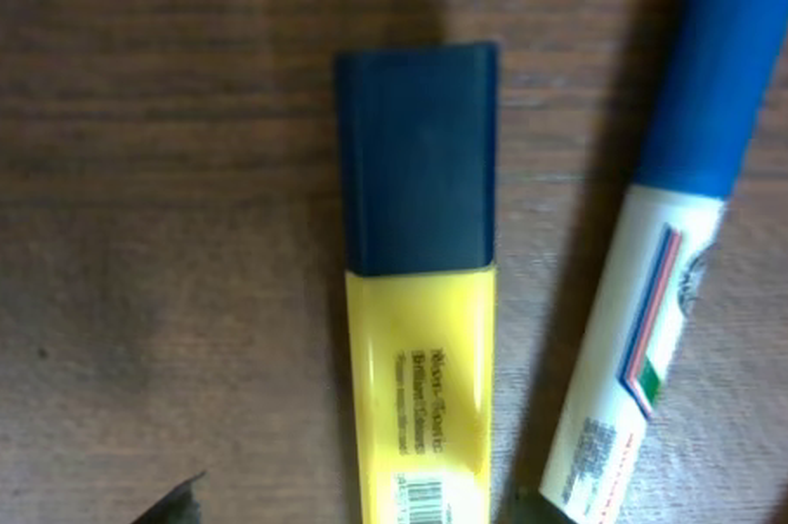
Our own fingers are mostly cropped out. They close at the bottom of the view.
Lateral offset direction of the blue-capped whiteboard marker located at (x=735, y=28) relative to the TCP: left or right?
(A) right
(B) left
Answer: A
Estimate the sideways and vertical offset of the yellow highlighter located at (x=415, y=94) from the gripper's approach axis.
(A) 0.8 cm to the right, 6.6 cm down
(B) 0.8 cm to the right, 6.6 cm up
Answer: B
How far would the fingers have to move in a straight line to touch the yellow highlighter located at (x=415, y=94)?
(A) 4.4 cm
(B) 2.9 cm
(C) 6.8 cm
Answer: C
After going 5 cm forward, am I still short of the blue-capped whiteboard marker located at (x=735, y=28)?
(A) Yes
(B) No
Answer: B
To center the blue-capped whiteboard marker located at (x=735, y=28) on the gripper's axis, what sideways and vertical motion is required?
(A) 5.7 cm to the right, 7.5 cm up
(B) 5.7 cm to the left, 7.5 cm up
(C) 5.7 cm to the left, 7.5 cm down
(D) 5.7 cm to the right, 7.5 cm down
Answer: A
